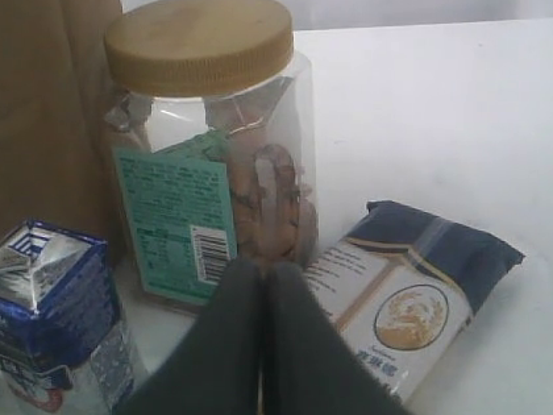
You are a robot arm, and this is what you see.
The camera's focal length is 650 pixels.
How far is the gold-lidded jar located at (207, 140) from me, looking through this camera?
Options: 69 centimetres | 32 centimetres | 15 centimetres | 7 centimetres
32 centimetres
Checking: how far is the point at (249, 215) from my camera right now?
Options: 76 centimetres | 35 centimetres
35 centimetres
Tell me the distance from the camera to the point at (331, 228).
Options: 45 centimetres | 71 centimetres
45 centimetres
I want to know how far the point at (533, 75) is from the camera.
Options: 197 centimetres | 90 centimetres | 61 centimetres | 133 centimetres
61 centimetres
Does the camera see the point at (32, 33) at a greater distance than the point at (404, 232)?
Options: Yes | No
No
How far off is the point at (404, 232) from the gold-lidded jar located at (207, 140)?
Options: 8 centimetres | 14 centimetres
14 centimetres
